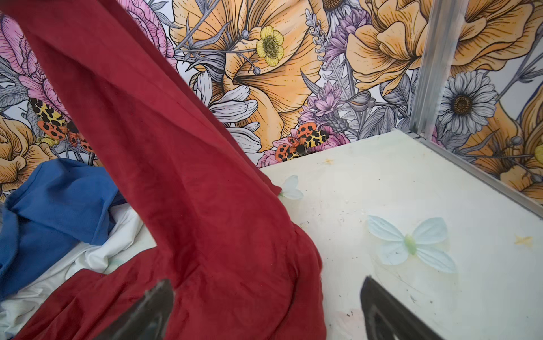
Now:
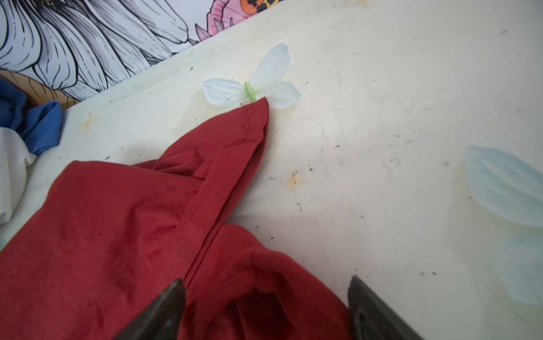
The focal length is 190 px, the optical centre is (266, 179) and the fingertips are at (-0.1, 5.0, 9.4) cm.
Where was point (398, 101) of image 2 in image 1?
[343, 199]
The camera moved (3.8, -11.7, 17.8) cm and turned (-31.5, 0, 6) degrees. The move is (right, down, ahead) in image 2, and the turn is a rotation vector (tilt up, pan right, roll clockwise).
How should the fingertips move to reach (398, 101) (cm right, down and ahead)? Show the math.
In image 1: (343, 199)
Lens distortion: small
Without the rotation = (343, 199) rotated by (31.5, 0, -6) degrees = (348, 79)
Parallax in x = 348 - 398 = -50 px
Pixels from centre = 348 - 266 = 82 px
Depth = (focal length × move right - pixels from centre × move ahead) / parallax = (190 × 3.8 - 82 × 17.8) / (-50) = (722 - 1459.6) / (-50) = -737.6 / (-50) = 14.8 cm
Right of the camera ≈ 10.2 cm
Down from the camera ≈ -5.7 cm
Offset = (right, down, depth) - fingertips = (10.2, -5.7, 14.8) - (-0.1, 5.0, 9.4) = (10.3, -10.7, 5.4) cm
Between the fingers? no
